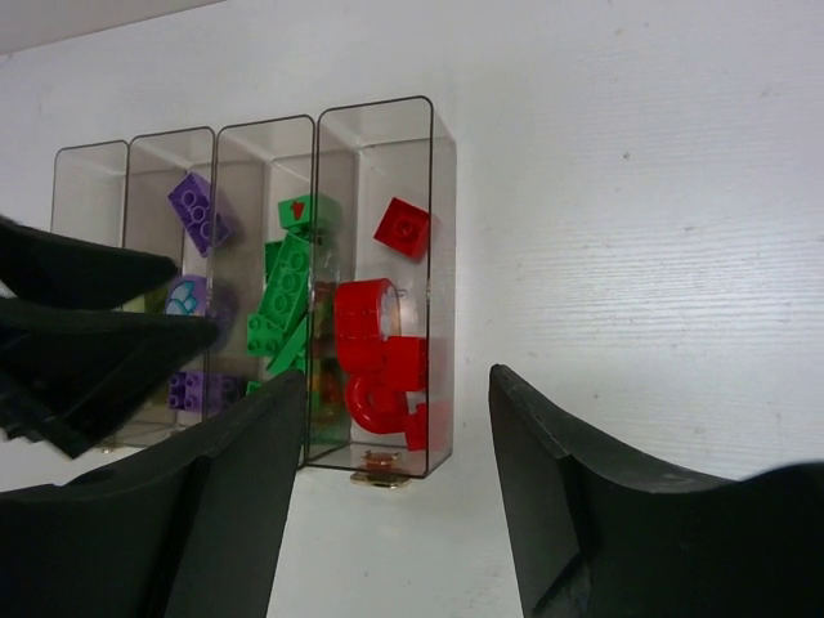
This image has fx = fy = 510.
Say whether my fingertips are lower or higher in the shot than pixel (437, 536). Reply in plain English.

In the shot, the fingertips appear higher than pixel (437, 536).

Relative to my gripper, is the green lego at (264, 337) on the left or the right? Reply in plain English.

Looks like left.

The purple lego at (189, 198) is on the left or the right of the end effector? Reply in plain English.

The purple lego at (189, 198)? left.

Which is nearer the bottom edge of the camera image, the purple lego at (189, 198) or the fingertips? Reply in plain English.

The fingertips are nearer the bottom of the camera image than the purple lego at (189, 198).

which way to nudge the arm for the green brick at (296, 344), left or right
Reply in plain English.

Left, as far as I can tell.

